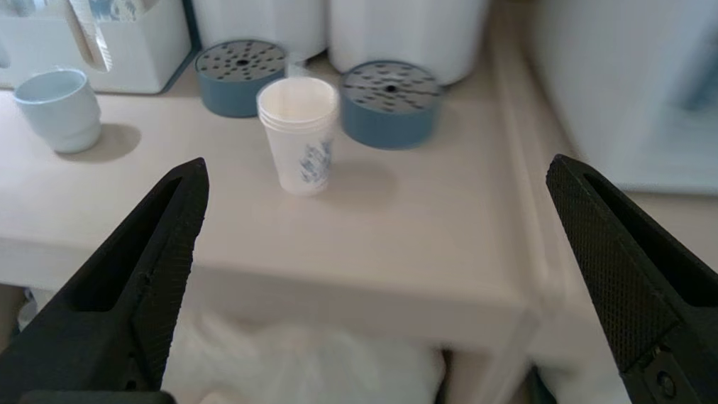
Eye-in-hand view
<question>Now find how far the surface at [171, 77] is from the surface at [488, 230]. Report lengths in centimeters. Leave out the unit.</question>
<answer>46.4</answer>
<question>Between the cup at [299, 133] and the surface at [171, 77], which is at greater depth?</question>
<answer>surface at [171, 77]</answer>
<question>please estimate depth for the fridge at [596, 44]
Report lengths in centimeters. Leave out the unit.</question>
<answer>47.9</answer>
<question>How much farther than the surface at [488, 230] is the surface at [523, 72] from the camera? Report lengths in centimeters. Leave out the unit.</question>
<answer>20.2</answer>
